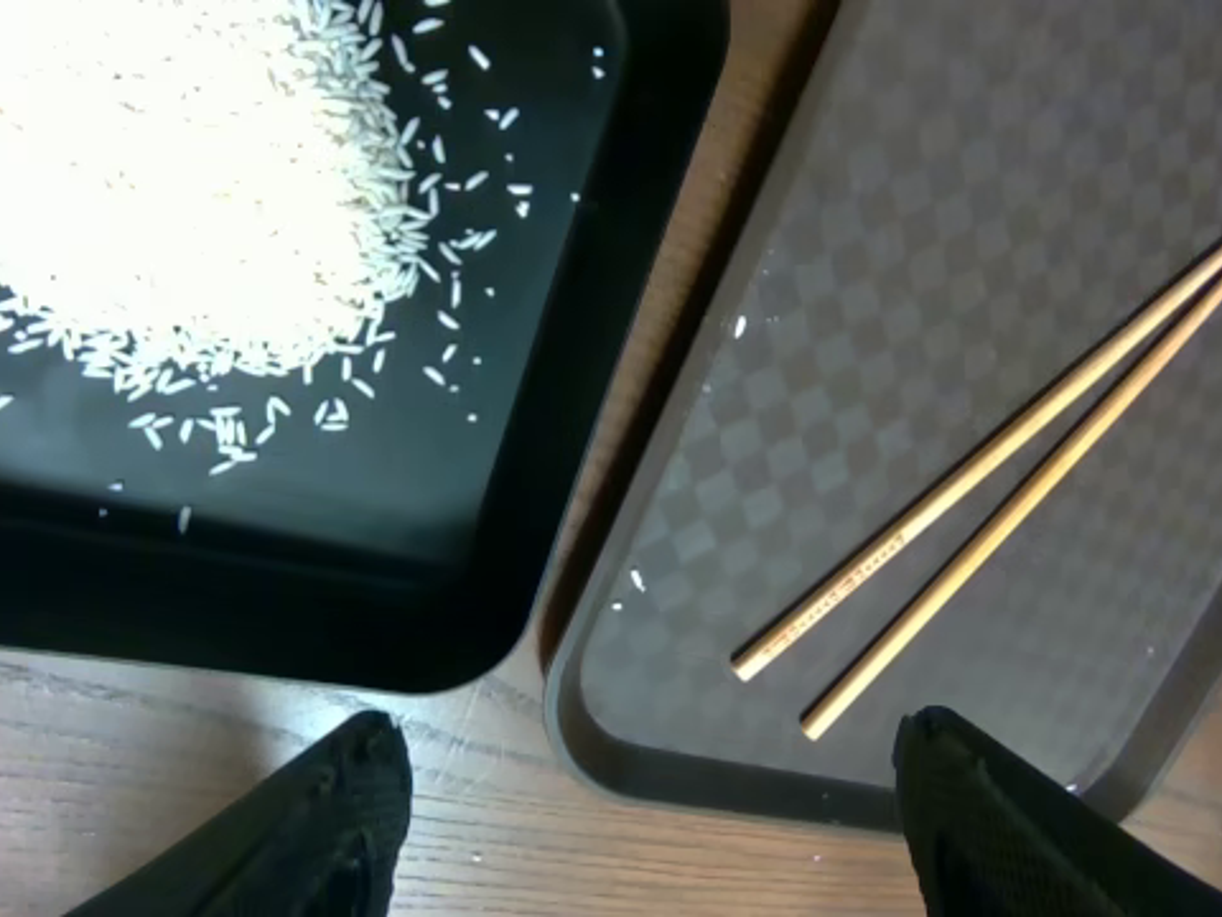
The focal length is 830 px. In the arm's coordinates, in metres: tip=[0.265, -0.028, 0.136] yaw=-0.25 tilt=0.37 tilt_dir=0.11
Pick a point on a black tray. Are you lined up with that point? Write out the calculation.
Black tray: at (347, 574)
Spot straight below the gripper: (456, 419)
Offset right in the picture: about -0.033 m
Offset up in the picture: about -0.042 m
Picture right, in the arm's axes = (cos(yaw), sin(yaw)) = (cos(-0.25), sin(-0.25)) = (0.969, -0.247)
Picture up, in the arm's axes = (-sin(yaw), cos(yaw)) = (0.247, 0.969)
Move = offset right * picture right + offset up * picture up = -0.033 * (0.969, -0.247) + (-0.042) * (0.247, 0.969) = (-0.042, -0.033) m
Target = tip + move = (0.265, -0.028) + (-0.042, -0.033) = (0.223, -0.061) m
Length of the move = sqrt((-0.042)^2 + (-0.033)^2) = 0.053 m
Lined up (within 0.02 m)? 0.053 >= 0.02, so no
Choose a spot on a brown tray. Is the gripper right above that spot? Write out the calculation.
Brown tray: at (1032, 149)
Spot straight below the gripper: (456, 419)
Offset right in the picture: about 0.181 m
Offset up in the picture: about 0.073 m
Picture right, in the arm's axes = (cos(yaw), sin(yaw)) = (cos(-0.25), sin(-0.25)) = (0.969, -0.247)
Picture up, in the arm's axes = (-sin(yaw), cos(yaw)) = (0.247, 0.969)
Move = offset right * picture right + offset up * picture up = 0.181 * (0.969, -0.247) + 0.073 * (0.247, 0.969) = (0.193, 0.026) m
Target = tip + move = (0.265, -0.028) + (0.193, 0.026) = (0.458, -0.002) m
Length of the move = sqrt(0.193^2 + 0.026^2) = 0.195 m
Lined up (within 0.02 m)? 0.195 >= 0.02, so no
